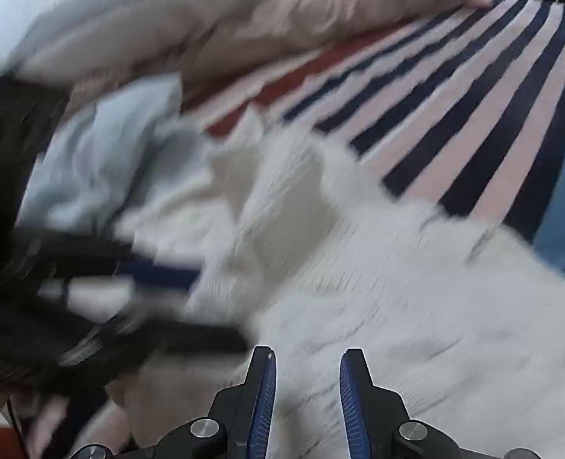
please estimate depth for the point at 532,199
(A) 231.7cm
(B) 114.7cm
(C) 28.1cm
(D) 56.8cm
C
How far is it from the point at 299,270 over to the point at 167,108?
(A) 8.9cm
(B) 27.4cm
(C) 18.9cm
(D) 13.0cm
B
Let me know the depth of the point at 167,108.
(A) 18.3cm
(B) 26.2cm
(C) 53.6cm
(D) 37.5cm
D
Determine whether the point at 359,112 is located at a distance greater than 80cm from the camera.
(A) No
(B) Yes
A
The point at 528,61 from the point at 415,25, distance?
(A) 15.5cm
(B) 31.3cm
B
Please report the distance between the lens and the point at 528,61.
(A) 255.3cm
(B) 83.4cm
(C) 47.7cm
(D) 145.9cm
C
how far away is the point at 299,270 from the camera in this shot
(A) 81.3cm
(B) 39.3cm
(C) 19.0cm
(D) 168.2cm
C
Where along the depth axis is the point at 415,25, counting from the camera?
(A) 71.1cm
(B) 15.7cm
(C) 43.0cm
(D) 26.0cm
A
